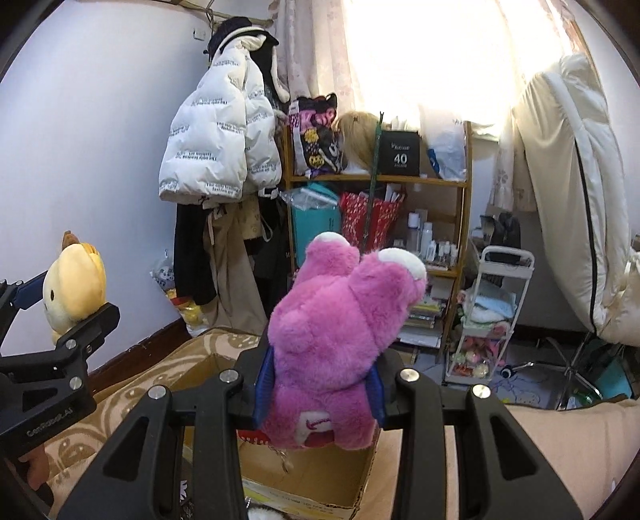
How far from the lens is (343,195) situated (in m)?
0.89

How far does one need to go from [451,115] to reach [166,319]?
5.139 ft

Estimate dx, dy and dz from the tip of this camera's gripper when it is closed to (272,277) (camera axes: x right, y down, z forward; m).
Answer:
(-0.222, 0.021, 1.040)

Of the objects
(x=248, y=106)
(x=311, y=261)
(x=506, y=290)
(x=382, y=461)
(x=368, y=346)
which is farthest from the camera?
(x=506, y=290)

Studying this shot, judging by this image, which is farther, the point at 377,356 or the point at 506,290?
the point at 506,290

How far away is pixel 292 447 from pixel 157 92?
141.7 centimetres

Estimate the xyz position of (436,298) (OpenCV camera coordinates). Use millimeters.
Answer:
(479, 132, 923)

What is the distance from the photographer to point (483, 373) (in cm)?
73.9

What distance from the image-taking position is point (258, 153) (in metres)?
0.79

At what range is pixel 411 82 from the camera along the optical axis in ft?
2.43

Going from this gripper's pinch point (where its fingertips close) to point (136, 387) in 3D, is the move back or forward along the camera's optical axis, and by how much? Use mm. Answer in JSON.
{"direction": "forward", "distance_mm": 222}

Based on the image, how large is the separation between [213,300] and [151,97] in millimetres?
1067

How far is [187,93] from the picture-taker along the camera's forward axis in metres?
0.94

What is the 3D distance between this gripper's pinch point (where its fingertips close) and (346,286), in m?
0.05

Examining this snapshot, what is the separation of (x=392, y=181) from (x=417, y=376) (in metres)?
0.85

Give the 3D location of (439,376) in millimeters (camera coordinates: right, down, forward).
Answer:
(495, 453, 850)

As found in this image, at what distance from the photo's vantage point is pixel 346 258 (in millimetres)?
106

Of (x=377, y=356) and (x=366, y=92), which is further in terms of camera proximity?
(x=366, y=92)

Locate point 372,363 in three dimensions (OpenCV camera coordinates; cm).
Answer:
(1.9, 3.4, 8.1)

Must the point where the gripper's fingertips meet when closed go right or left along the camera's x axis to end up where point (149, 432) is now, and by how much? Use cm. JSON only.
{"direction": "left", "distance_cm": 4.6}

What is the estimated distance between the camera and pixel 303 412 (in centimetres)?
7.9

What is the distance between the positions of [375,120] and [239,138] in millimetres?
488

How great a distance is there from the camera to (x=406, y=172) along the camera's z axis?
0.77 metres

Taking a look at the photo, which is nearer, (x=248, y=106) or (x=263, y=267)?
(x=248, y=106)

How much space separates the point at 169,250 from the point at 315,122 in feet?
2.95

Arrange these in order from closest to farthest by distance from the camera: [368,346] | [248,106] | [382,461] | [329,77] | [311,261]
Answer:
[368,346] → [311,261] → [382,461] → [248,106] → [329,77]

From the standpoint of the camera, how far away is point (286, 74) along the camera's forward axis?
91.4 centimetres
